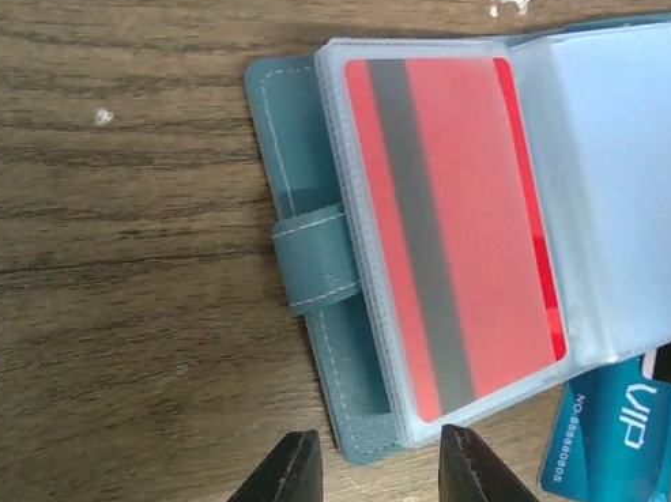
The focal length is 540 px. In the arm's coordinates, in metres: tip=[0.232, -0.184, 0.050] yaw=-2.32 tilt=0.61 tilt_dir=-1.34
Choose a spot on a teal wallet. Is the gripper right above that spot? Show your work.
Teal wallet: pixel (311, 231)
Going straight down, the gripper lands at: (324, 417)
Gap right in the picture ≈ -0.006 m
Gap up in the picture ≈ 0.045 m
Picture right, in the arm's axes = (cos(yaw), sin(yaw)) = (cos(-2.32), sin(-2.32)) = (-0.681, -0.732)
Picture up, in the arm's axes = (-sin(yaw), cos(yaw)) = (0.732, -0.681)
Move = gap right × picture right + gap up × picture up = -0.006 × (-0.681, -0.732) + 0.045 × (0.732, -0.681) = (0.037, -0.026) m
New position = tip + move = (0.232, -0.184) + (0.037, -0.026) = (0.269, -0.210) m
Length of the move = √(0.037² + (-0.026)²) = 0.045 m
Lined up (within 0.02 m)? 0.045 ≥ 0.02, so no
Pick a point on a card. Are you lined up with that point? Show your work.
Card: pixel (615, 445)
Going straight down, the gripper lands at: (324, 417)
Gap right in the picture ≈ 0.097 m
Gap up in the picture ≈ -0.018 m
Picture right, in the arm's axes = (cos(yaw), sin(yaw)) = (cos(-2.32), sin(-2.32)) = (-0.681, -0.732)
Picture up, in the arm's axes = (-sin(yaw), cos(yaw)) = (0.732, -0.681)
Move = gap right × picture right + gap up × picture up = 0.097 × (-0.681, -0.732) + (-0.018) × (0.732, -0.681) = (-0.079, -0.059) m
New position = tip + move = (0.232, -0.184) + (-0.079, -0.059) = (0.153, -0.243) m
Length of the move = √((-0.079)² + (-0.059)²) = 0.099 m
Lined up (within 0.02 m)? 0.099 ≥ 0.02, so no
